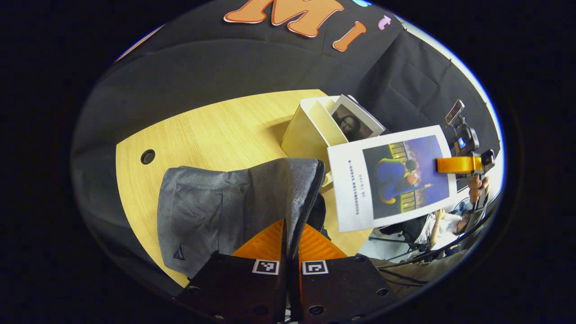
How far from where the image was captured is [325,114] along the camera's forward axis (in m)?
0.381

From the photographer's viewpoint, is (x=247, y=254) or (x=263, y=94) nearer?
(x=247, y=254)

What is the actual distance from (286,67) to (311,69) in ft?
0.603

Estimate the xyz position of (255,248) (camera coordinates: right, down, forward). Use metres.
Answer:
(-0.023, 0.068, 0.085)

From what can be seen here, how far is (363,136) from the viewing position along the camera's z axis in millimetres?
369

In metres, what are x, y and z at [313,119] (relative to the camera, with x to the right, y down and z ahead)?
(0.079, -0.156, 0.417)

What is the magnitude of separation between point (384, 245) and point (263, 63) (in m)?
2.122

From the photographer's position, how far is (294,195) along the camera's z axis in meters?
0.126

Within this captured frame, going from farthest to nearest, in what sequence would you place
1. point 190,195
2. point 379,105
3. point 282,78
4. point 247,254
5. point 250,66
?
point 379,105 → point 282,78 → point 250,66 → point 190,195 → point 247,254

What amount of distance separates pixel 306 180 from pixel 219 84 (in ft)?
1.657

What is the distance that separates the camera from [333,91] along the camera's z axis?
952 millimetres

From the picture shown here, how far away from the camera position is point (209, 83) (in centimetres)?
36.4

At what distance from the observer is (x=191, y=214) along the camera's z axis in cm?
24.8

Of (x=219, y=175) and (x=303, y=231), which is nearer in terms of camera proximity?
(x=303, y=231)

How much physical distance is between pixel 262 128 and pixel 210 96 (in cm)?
25.1

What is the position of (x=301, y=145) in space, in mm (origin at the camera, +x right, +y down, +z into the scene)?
(39, -61, 397)

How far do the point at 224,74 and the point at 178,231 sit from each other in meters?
0.537

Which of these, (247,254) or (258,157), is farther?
(258,157)

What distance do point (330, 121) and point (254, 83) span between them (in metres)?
0.382

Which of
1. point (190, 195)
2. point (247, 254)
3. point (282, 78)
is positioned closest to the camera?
point (247, 254)

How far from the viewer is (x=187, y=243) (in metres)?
0.209

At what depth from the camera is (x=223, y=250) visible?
0.235 meters

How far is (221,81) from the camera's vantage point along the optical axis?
390 mm
